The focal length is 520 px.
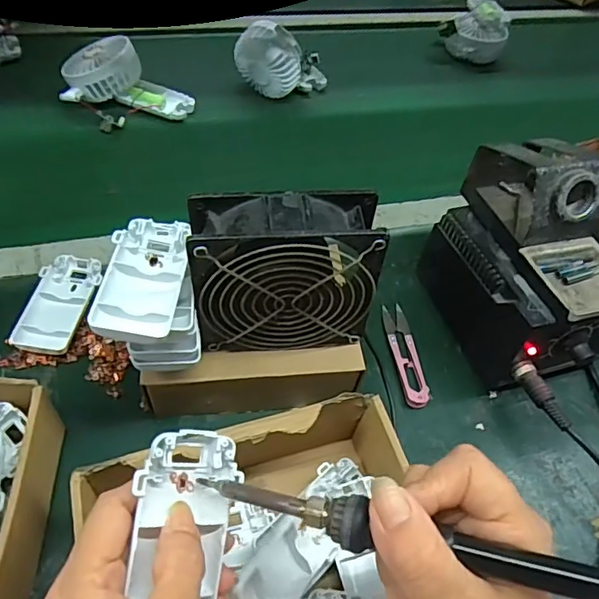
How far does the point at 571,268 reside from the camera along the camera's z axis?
40.5 centimetres

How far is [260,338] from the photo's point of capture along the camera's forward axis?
0.38 meters

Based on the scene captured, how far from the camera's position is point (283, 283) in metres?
0.33

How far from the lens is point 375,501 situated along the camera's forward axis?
0.21 metres

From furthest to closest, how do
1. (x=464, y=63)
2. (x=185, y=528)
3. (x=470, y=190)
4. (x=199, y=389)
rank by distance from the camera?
1. (x=464, y=63)
2. (x=470, y=190)
3. (x=199, y=389)
4. (x=185, y=528)

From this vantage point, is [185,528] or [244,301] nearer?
[185,528]

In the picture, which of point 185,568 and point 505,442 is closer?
point 185,568

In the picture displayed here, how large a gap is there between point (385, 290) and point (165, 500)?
311 mm

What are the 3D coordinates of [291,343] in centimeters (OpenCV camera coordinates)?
(-0.6, 3.2, 38.3)

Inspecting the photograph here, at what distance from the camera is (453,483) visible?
217 mm

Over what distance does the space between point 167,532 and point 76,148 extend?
481 mm

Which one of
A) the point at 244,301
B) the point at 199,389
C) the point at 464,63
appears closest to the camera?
the point at 244,301

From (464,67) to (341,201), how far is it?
63.6cm

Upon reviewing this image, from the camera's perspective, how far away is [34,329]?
425mm

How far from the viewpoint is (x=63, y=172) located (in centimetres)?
56.6

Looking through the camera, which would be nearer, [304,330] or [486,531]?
[486,531]

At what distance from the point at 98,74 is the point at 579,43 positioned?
794 mm

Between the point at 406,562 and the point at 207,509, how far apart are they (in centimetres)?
10.5

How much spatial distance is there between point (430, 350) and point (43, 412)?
0.31 meters

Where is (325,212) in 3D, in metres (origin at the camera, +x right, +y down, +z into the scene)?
(0.016, -0.053, 0.321)

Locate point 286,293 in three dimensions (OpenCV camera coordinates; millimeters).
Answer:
(-8, -4, 339)

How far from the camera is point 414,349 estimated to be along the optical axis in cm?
46.0

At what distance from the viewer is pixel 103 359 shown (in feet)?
1.40
